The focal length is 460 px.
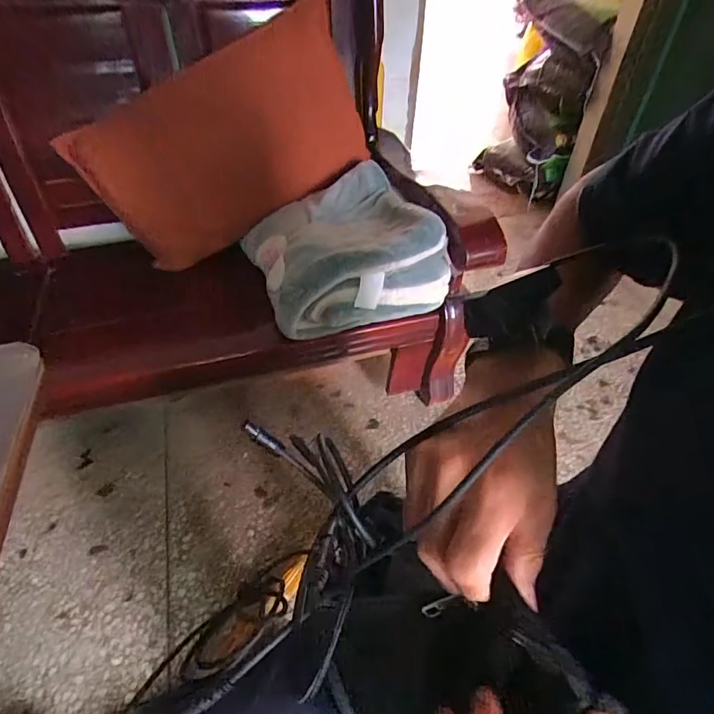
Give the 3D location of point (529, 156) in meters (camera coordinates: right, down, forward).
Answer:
(0.750, -0.873, 2.066)

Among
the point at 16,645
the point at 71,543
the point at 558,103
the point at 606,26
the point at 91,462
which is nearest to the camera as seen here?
the point at 16,645

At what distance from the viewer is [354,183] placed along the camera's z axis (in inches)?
42.95

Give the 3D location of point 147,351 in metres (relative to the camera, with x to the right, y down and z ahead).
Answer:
(-0.429, -0.009, 0.934)

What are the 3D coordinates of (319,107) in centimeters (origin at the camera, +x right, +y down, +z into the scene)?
(-8.3, -54.3, 102.4)

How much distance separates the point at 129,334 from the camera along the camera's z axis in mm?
960

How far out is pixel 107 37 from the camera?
974 millimetres

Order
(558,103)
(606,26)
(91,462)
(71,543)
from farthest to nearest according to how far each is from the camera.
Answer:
(558,103)
(606,26)
(91,462)
(71,543)

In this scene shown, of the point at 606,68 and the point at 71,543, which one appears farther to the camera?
the point at 606,68

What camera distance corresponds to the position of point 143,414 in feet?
3.850

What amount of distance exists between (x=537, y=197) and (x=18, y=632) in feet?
7.543

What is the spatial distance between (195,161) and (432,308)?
751mm

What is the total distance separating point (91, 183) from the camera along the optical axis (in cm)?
107.6

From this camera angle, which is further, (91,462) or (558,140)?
(558,140)

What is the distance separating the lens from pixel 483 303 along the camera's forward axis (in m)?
0.299

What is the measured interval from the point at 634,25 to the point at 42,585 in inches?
93.86

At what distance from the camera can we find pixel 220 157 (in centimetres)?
121.1

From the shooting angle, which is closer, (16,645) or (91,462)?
(16,645)

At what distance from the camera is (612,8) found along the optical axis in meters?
1.674

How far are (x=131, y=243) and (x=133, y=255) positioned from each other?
3.5 cm

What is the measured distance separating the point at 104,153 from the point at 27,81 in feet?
0.662

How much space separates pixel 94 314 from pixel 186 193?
0.519m

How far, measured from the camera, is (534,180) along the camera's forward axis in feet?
6.823
